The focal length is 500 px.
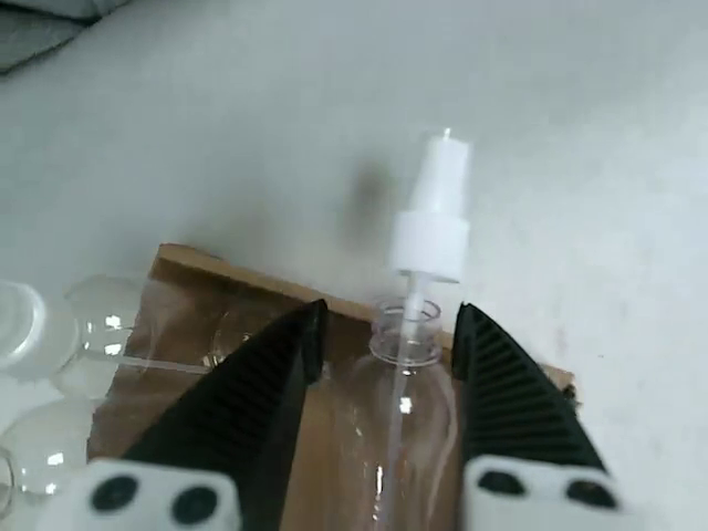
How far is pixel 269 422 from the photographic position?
0.096 metres

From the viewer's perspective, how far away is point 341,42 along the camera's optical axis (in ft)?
0.833

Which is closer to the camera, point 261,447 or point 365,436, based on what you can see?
point 261,447

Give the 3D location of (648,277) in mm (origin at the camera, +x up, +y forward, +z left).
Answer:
(-4, 183, -104)

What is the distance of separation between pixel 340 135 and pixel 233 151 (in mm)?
61

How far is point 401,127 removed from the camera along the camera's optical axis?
23.2 cm

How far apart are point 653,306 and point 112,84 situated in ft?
1.041

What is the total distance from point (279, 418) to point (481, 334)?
0.176 ft

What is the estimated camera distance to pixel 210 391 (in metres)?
0.102

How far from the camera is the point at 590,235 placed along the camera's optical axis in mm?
193

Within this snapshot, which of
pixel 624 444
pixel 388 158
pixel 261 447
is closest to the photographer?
pixel 261 447

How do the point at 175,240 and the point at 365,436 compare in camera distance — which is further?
the point at 175,240

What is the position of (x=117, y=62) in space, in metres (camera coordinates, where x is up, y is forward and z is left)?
(0.127, 0.312, 0.154)

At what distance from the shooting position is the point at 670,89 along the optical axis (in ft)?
0.636

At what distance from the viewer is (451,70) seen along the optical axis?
229 millimetres

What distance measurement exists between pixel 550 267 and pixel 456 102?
3.37 inches

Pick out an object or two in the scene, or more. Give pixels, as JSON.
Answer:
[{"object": "clear bottle", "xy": [405, 386]}]

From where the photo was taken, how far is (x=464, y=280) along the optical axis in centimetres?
20.6
